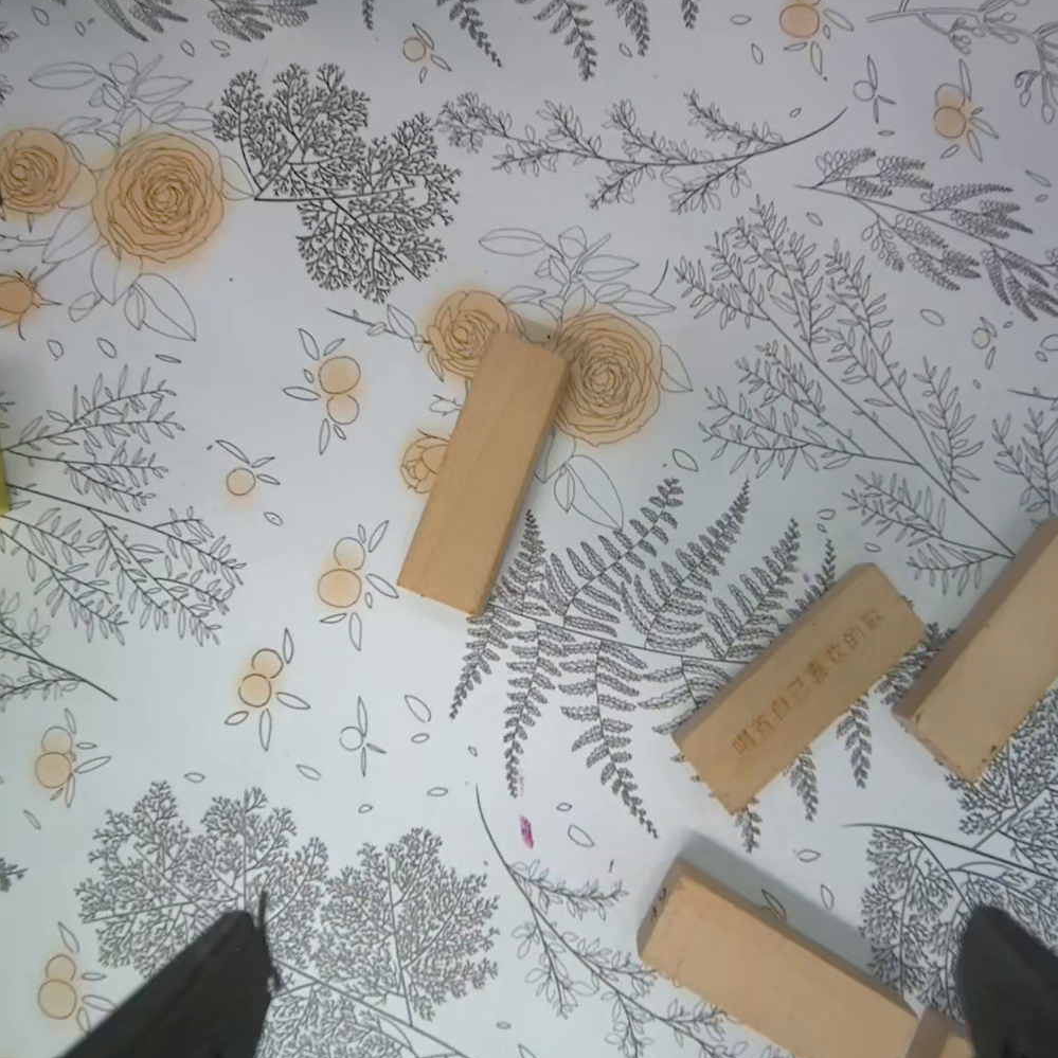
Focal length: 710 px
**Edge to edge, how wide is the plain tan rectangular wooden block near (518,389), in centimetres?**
2.5 centimetres

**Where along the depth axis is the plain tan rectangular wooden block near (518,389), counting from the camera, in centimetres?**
20.8 centimetres

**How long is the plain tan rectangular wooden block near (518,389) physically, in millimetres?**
75 millimetres

